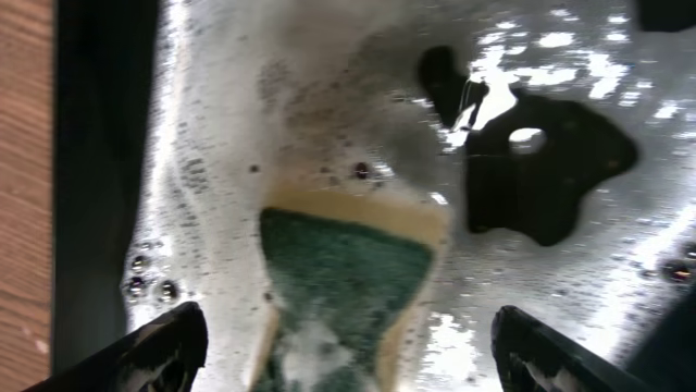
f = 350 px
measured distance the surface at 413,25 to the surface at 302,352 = 10.5 centimetres
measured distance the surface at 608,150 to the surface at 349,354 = 9.9 centimetres
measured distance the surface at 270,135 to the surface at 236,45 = 2.9 centimetres
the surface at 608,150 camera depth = 10.0 centimetres
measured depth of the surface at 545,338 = 7.3 centimetres
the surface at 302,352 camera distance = 11.3 centimetres
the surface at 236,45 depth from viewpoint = 10.9 centimetres
